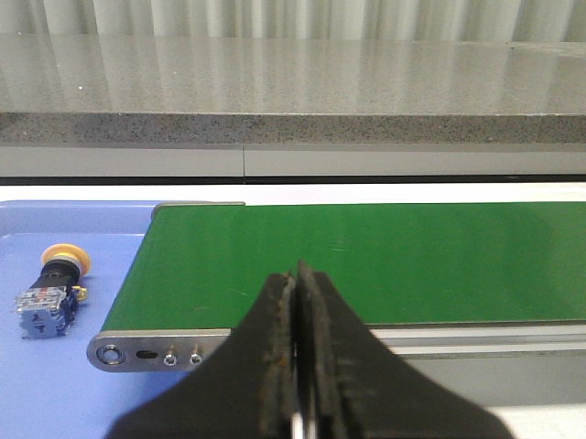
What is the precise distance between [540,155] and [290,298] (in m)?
0.602

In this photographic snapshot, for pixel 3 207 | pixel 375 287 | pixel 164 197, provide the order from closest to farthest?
pixel 375 287 < pixel 3 207 < pixel 164 197

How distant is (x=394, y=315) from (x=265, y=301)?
19.2 cm

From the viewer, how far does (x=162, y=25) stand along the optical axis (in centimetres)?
104.3

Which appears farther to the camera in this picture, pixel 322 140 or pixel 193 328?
pixel 322 140

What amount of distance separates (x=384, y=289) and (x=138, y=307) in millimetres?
157

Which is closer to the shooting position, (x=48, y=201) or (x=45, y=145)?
(x=48, y=201)

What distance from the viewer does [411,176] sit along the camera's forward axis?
2.006 feet

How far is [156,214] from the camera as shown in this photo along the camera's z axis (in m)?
0.381

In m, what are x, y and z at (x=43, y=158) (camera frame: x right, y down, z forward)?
(-0.315, -0.051, 0.571)

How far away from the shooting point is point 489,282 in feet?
1.000

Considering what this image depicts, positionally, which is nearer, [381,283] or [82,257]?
[381,283]

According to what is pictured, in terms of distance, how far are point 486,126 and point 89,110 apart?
488 millimetres

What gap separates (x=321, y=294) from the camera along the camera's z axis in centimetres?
10.3

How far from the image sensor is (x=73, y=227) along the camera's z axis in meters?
0.471

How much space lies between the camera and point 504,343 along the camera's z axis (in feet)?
0.909

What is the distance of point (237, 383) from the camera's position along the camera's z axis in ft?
0.222

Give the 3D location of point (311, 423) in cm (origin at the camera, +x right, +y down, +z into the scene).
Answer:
(0.4, 4.4, 8.9)

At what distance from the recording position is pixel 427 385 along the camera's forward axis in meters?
0.067

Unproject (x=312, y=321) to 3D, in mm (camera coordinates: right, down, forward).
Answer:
(4, 26, 95)

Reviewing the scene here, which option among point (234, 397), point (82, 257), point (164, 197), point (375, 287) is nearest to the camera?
point (234, 397)

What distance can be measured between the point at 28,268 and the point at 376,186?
0.396m

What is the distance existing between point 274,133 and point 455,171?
0.253 metres
